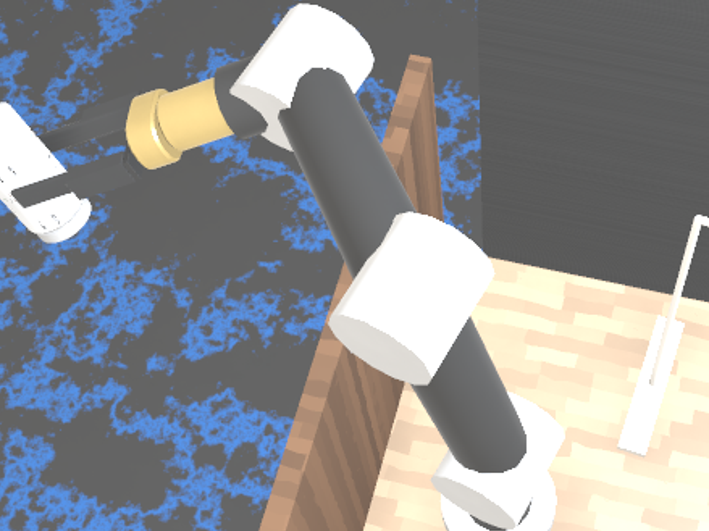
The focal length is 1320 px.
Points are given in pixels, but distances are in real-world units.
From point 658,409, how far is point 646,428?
26mm

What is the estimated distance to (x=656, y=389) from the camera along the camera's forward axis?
1.39 metres

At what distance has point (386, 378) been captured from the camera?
1317mm

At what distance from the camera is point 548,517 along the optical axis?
1319mm

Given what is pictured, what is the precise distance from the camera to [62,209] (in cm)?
127.5

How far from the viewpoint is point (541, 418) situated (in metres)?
1.19

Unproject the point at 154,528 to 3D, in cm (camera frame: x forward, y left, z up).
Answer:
(208.5, 31.2, -41.1)

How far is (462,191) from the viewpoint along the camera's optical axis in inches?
90.70

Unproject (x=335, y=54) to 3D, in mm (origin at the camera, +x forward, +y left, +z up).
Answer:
(1140, 17, 183)

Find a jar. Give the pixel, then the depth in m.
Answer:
(18, 167), 1.232 m

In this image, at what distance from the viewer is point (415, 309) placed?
0.95m

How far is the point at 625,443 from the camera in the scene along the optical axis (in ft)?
4.49
